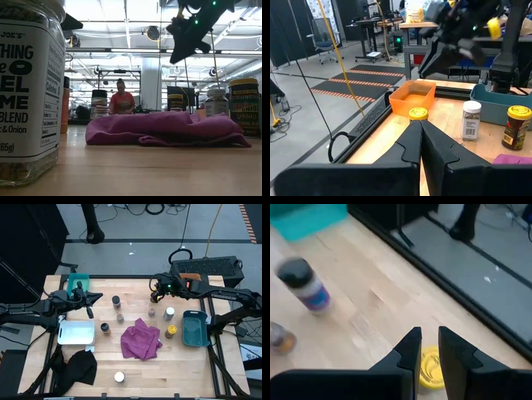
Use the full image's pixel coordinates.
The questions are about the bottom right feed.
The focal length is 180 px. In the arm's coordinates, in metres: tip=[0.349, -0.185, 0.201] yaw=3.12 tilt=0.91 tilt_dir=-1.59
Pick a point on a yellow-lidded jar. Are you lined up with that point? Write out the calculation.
Yellow-lidded jar: pixel (430, 367)
Going straight down, the gripper lands at: (419, 381)
Gap right in the picture ≈ 0.011 m
Gap up in the picture ≈ 0.001 m
Picture right, in the arm's axes = (cos(yaw), sin(yaw)) = (cos(3.12), sin(3.12)) = (-1.000, 0.022)
Picture up, in the arm's axes = (-sin(yaw), cos(yaw)) = (-0.022, -1.000)
Move = gap right × picture right + gap up × picture up = 0.011 × (-1.000, 0.022) + 0.001 × (-0.022, -1.000) = (-0.011, -0.001) m
Target = tip + move = (0.349, -0.185) + (-0.011, -0.001) = (0.338, -0.186) m
Length of the move = √((-0.011)² + (-0.001)²) = 0.011 m
Lined up (within 0.02 m)? 0.011 < 0.02, so yes
